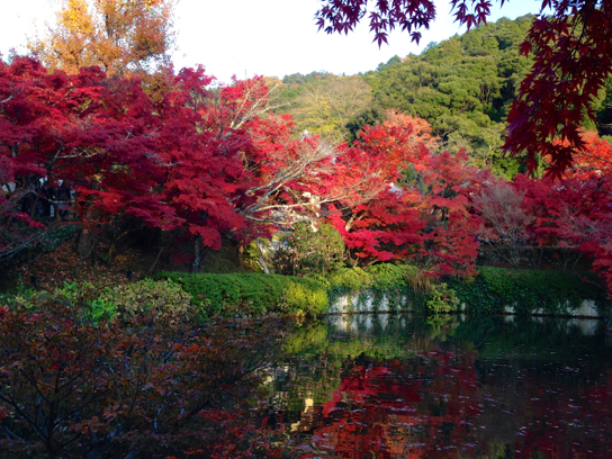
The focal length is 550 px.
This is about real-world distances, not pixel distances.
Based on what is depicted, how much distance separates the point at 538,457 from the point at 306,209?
12242 millimetres

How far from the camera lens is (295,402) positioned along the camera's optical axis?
19.4 ft

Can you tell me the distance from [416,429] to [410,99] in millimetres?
30268

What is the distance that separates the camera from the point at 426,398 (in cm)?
641

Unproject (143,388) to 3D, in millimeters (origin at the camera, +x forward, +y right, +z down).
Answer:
(2977, -887, 869)

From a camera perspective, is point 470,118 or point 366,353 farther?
point 470,118

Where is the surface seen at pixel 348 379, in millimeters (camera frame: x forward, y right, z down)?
(7287, 560, 1995)

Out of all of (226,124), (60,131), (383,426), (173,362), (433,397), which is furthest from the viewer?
(226,124)

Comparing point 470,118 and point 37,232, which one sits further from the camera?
point 470,118

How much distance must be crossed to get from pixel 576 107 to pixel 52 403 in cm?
376

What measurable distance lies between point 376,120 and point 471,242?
15.2 meters

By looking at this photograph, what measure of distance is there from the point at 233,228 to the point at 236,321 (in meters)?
9.04

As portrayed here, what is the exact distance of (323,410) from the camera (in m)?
5.68

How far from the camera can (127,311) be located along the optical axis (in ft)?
26.6

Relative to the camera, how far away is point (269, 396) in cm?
607

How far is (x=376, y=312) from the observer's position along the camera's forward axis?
17290 mm

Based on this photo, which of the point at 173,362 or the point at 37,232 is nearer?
the point at 173,362

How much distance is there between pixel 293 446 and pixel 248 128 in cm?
1077

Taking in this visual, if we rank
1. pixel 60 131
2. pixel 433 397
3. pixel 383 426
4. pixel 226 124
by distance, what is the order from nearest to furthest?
1. pixel 383 426
2. pixel 433 397
3. pixel 60 131
4. pixel 226 124

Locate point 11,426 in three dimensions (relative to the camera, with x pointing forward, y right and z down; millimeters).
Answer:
(4689, -2536, 1702)

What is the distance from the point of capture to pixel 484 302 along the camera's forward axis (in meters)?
18.7

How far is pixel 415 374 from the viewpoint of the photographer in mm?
7881

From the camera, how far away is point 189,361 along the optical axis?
126 inches
